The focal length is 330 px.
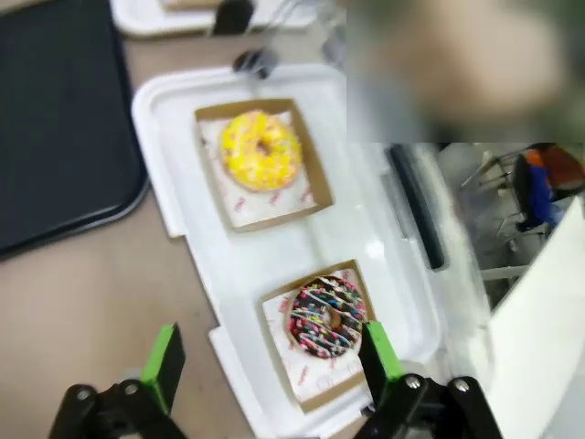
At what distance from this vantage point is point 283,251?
1.241 ft

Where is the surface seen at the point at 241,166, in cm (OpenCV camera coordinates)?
(-5.3, -6.2, 33.9)

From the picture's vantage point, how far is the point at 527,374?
2.120 ft

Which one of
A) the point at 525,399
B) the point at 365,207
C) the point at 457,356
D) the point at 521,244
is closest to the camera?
the point at 457,356

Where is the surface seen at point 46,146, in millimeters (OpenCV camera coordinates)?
(-265, -86, 279)

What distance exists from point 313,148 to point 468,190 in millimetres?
2188

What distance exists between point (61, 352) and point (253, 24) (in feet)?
1.543

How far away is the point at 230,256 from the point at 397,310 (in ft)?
0.823

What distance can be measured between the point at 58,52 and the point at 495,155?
2823 mm

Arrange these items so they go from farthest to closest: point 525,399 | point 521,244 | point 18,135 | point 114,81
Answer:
point 521,244, point 525,399, point 114,81, point 18,135

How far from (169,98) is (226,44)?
129 millimetres

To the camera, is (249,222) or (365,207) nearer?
(249,222)

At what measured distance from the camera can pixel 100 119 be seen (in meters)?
0.311

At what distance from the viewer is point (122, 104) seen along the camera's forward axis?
0.325 metres

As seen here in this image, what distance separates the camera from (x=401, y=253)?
458 millimetres

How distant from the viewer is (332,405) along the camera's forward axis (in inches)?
14.45

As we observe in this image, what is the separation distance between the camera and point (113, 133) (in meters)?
0.316

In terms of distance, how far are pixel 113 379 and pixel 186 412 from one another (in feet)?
0.276

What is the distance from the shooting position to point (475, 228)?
217.5 centimetres

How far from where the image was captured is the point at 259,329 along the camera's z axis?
1.142 feet

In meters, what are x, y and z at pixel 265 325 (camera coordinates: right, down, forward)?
(-0.030, 0.109, 0.353)

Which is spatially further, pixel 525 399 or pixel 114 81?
pixel 525 399

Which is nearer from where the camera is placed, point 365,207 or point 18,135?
point 18,135
